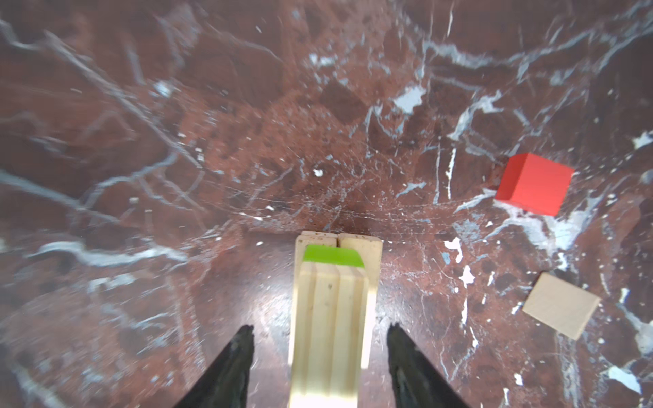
**Question:** Where's the red cube relative to the claw, left or right?
**Answer:** Right

**Question:** Where's the pale block at pixel <558, 303> relative to the claw, left or right?
**Answer:** Right

**Question:** What is the depth gap between the gripper fingertips and the red cube, along the approach direction only in inches? Roughly is fine.
**Answer:** 3 inches

